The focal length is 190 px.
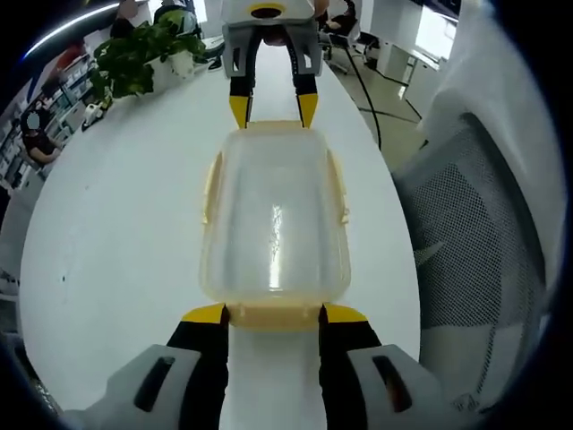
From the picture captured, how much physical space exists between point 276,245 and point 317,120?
0.811 ft

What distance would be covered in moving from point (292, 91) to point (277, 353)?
1.534 feet

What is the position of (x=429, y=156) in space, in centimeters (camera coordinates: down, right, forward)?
(-8.5, 20.8, 19.8)

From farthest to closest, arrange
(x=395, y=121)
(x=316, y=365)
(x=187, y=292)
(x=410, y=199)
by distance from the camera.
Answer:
(x=395, y=121) → (x=410, y=199) → (x=187, y=292) → (x=316, y=365)

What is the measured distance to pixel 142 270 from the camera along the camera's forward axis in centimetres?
18.7

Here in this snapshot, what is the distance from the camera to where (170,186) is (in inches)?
9.59

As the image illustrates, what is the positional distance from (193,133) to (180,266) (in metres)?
0.237

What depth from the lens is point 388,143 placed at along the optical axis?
138.9cm

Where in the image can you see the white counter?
(116, 224)

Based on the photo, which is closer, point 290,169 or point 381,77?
point 290,169

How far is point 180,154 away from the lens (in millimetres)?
274

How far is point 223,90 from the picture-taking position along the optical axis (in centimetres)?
37.3

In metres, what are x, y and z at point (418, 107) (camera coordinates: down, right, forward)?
(-1.396, 1.741, 1.643)

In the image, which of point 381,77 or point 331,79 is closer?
point 331,79

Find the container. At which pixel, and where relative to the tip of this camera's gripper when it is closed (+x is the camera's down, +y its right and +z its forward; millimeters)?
(274, 215), offset (-52, -6, 76)

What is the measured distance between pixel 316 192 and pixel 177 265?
182 mm

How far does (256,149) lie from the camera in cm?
22.5

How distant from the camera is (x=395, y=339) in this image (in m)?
0.154

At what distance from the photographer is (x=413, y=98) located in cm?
168.1
